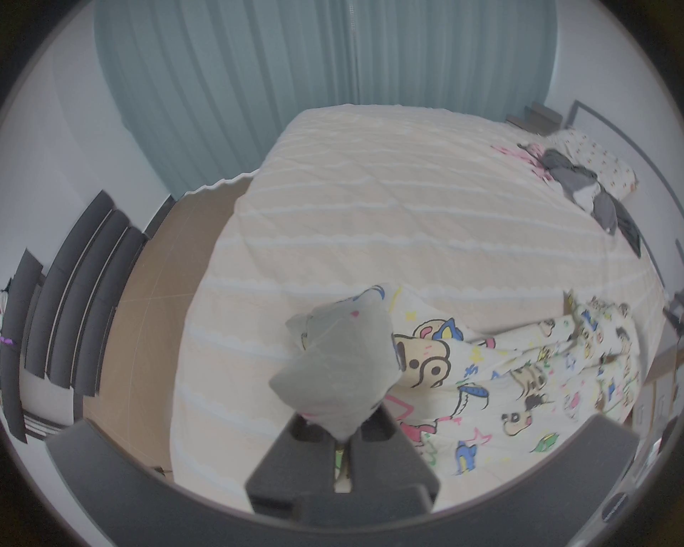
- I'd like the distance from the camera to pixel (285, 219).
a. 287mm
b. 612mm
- a
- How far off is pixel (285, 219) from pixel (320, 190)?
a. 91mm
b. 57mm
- a
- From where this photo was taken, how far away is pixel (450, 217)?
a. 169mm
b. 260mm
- b
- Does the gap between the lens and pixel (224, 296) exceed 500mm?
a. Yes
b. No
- b
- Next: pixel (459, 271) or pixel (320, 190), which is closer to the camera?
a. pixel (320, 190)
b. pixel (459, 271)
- b
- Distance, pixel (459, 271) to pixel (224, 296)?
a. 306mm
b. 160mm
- a
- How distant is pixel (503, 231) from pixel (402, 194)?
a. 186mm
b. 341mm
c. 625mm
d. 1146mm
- a
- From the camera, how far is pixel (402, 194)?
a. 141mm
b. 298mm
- b
